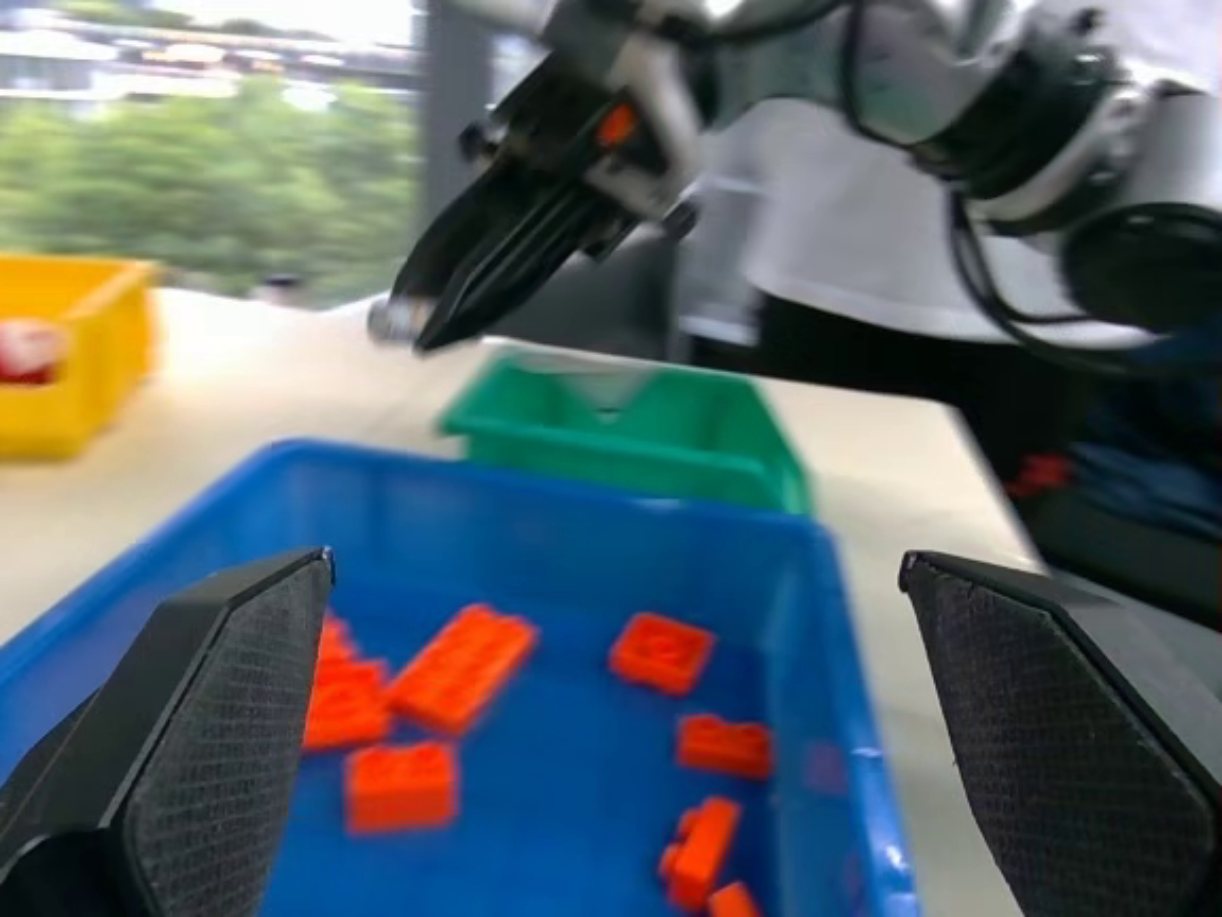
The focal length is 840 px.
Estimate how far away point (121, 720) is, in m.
0.063
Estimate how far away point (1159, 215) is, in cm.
28.3
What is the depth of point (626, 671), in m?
0.317
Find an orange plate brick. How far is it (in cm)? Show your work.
Position in the image: (658, 652)
Endpoints: (619, 638), (704, 668)
Apparent span = √((704 - 619)² + (668 - 638)²) = 90 px
True span ≈ 3.5 cm
Depth = focal length · true span / apparent span = 840 · 3.5 / 90 = 32.7 cm
